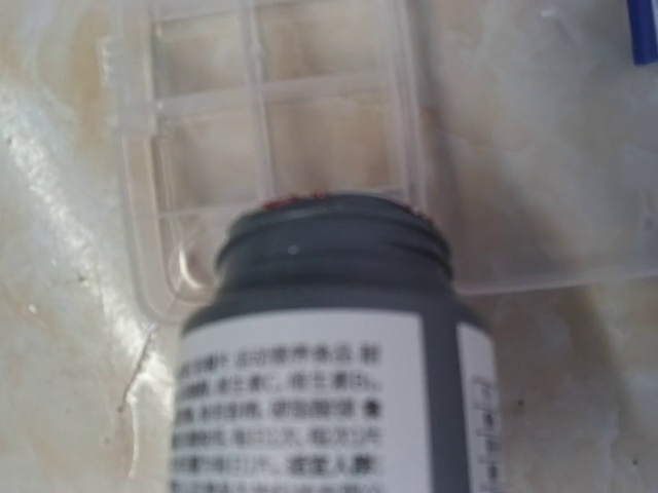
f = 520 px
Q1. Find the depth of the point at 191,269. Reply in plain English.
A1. Around 5.2 in.

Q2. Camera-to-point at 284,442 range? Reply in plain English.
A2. 2.4 in or so.

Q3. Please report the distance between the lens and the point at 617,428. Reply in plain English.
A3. It's 5.3 in away.

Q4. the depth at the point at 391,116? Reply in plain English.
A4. Somewhere near 5.1 in.

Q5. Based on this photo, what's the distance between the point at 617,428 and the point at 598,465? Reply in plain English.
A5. The distance is about 0.5 in.

